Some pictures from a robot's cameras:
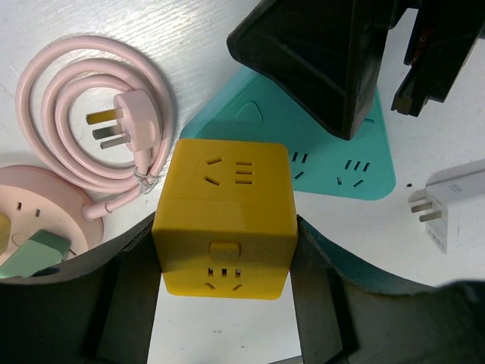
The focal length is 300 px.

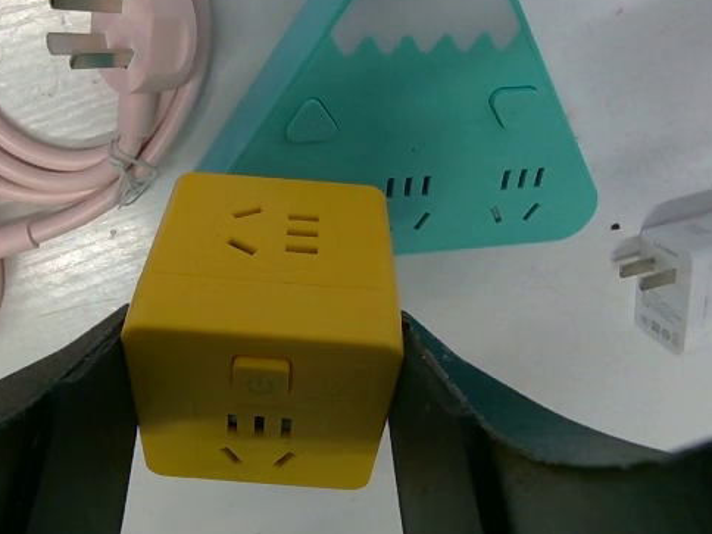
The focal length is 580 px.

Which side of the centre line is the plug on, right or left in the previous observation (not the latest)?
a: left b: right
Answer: a
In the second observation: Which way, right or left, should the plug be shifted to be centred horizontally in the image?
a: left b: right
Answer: a
